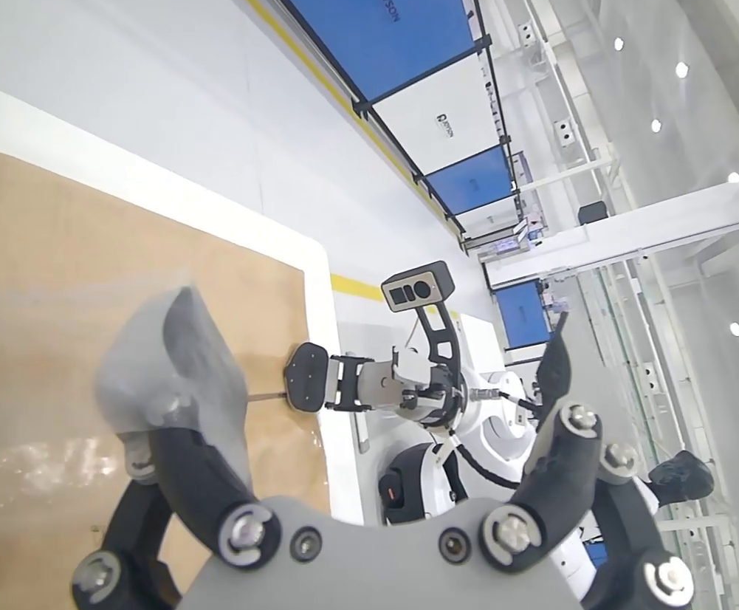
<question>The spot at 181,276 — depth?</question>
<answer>The camera is 229 millimeters from the spot at 181,276.</answer>
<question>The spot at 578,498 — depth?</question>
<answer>The camera is 63 millimeters from the spot at 578,498.</answer>
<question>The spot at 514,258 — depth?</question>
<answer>The camera is 6038 millimeters from the spot at 514,258.</answer>
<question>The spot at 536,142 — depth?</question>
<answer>The camera is 5792 millimeters from the spot at 536,142.</answer>
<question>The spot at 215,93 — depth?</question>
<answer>The camera is 1450 millimeters from the spot at 215,93.</answer>
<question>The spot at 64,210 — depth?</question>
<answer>The camera is 177 millimeters from the spot at 64,210.</answer>
